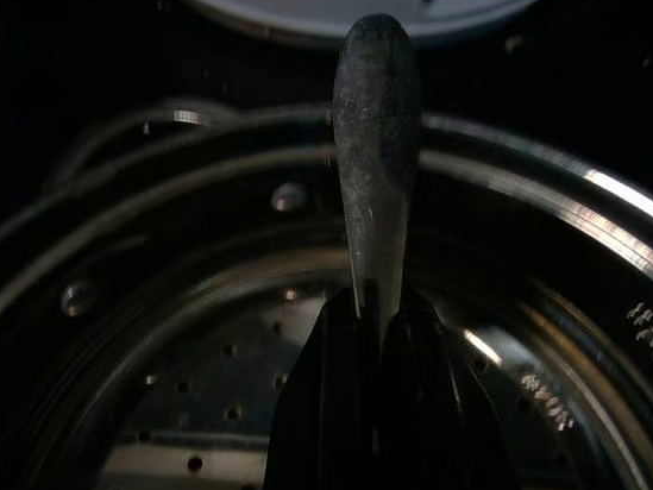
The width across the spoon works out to 1.7 centimetres.
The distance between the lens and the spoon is 10.3 centimetres.
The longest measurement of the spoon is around 6.9 centimetres.
